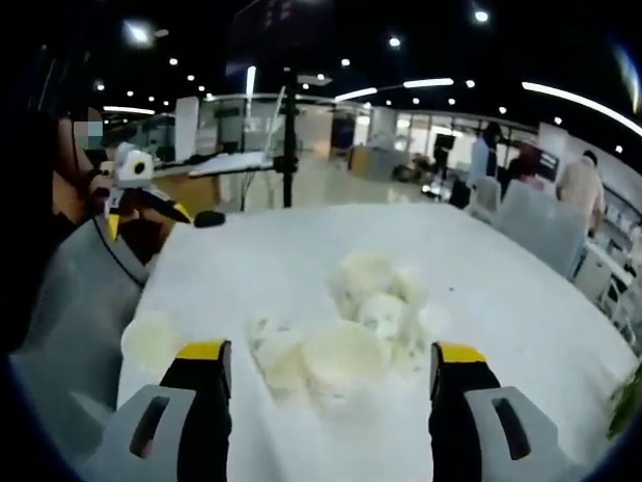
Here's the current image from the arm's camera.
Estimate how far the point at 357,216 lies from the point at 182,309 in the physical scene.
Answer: 56.6 cm.
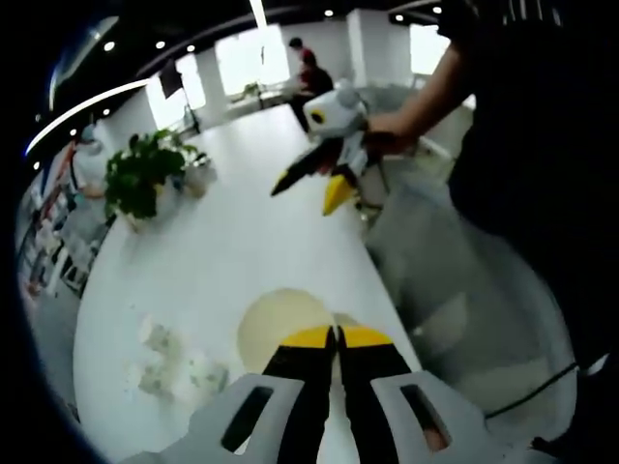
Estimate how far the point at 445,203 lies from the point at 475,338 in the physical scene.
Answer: 18.7 cm.
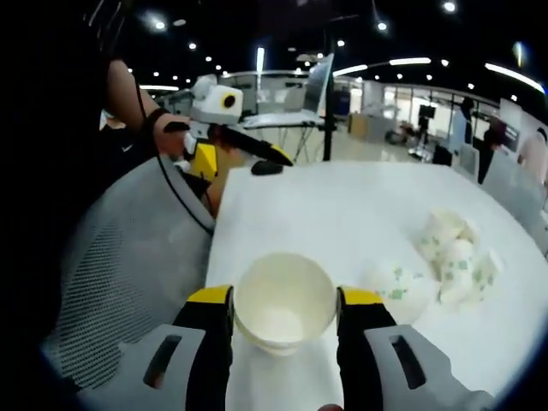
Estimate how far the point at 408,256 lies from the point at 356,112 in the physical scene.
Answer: 534.2 cm.
